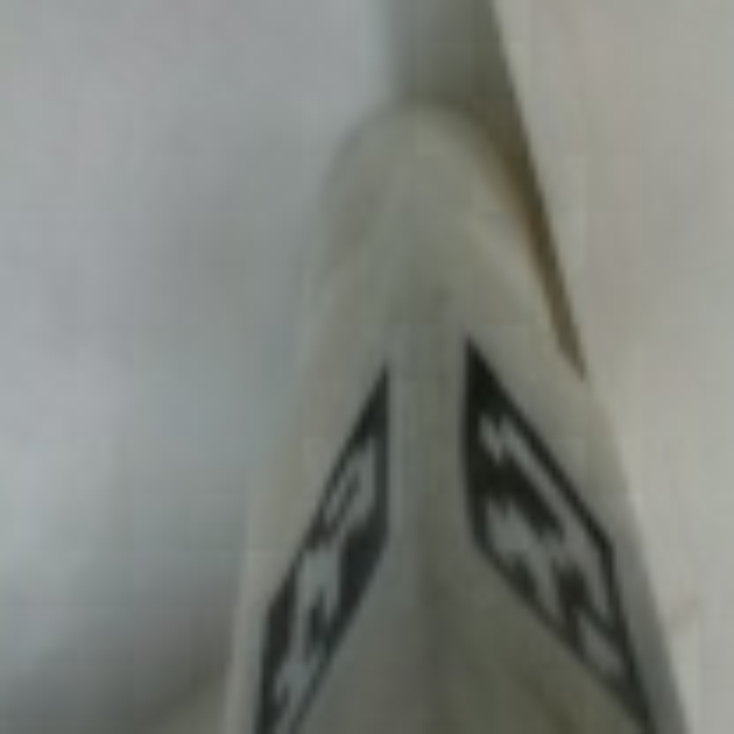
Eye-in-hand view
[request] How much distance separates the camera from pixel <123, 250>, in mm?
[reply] 159
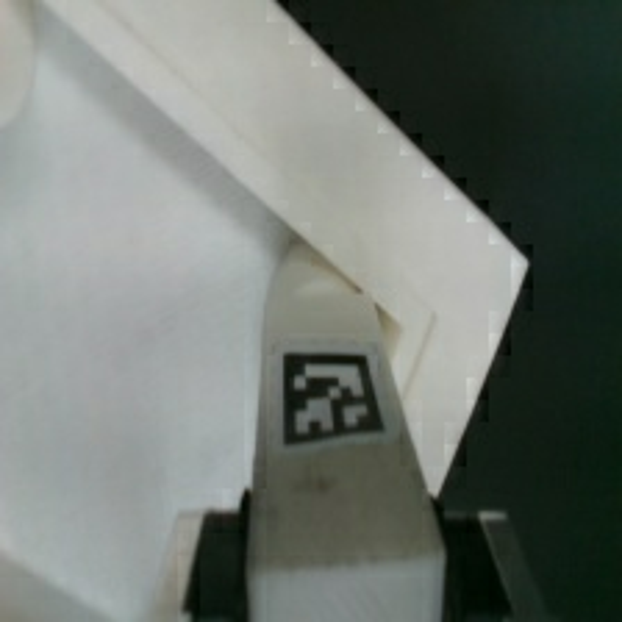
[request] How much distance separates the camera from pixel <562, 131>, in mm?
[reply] 152
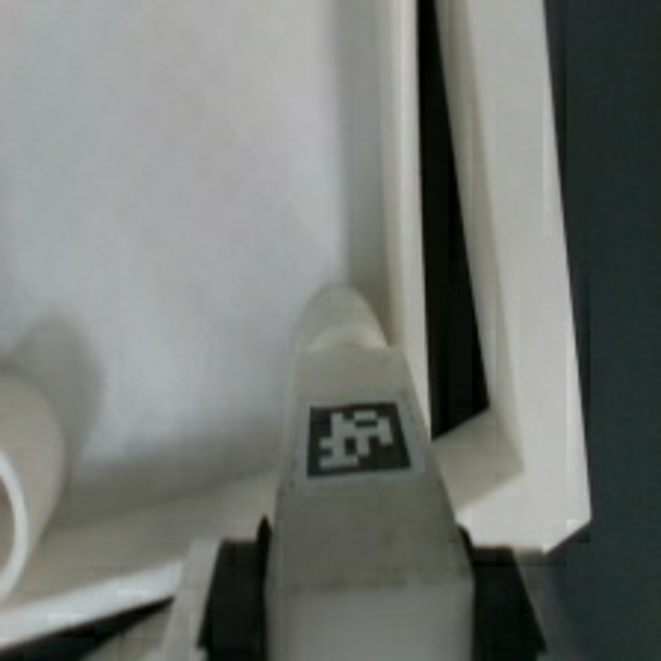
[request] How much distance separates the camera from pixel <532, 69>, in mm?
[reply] 127
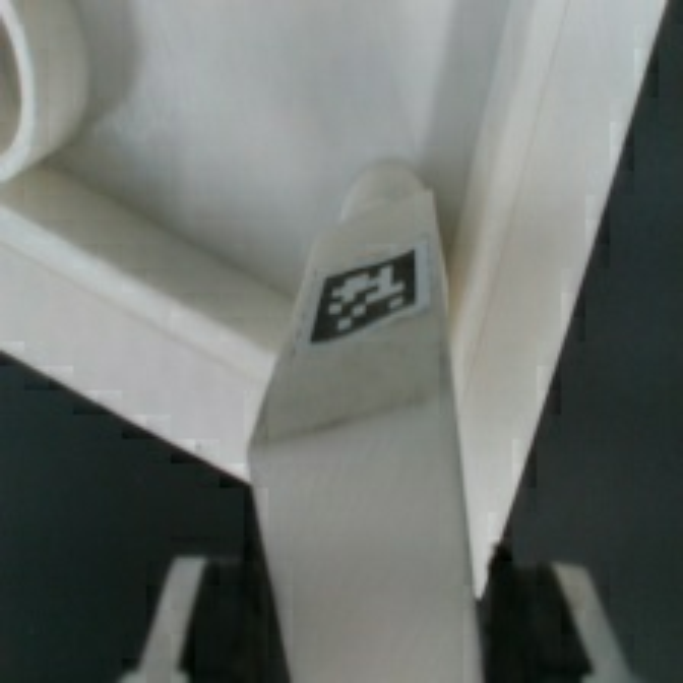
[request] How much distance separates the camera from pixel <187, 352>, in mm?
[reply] 141
